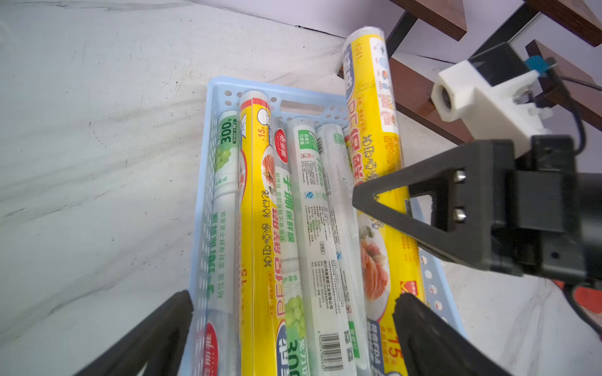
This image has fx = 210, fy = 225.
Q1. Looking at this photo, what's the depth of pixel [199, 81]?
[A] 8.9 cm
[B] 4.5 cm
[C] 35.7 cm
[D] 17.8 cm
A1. [C]

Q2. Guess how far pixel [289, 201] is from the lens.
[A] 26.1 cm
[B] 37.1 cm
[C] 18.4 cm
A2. [A]

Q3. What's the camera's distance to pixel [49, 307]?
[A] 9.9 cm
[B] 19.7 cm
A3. [B]

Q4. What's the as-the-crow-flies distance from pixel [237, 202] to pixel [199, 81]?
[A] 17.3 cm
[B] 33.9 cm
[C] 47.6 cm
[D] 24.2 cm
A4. [D]

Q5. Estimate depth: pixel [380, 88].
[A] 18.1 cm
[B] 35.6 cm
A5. [A]

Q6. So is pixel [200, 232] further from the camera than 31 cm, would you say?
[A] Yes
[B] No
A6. [B]

